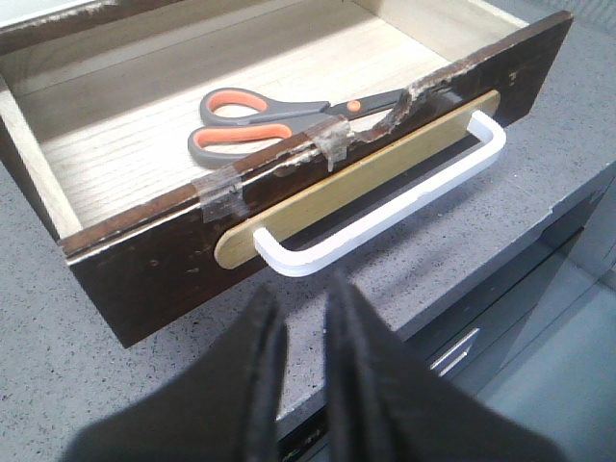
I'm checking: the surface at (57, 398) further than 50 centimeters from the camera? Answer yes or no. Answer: no
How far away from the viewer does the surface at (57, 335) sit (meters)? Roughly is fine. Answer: Approximately 0.36 meters.
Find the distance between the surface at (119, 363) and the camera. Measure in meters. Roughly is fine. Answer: Around 0.34 meters.
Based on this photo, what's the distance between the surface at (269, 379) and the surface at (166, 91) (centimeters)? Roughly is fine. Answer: Around 30 centimeters.
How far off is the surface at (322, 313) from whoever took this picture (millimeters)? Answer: I'd say 362 millimeters.
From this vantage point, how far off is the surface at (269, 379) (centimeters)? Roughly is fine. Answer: Estimated at 9 centimeters.
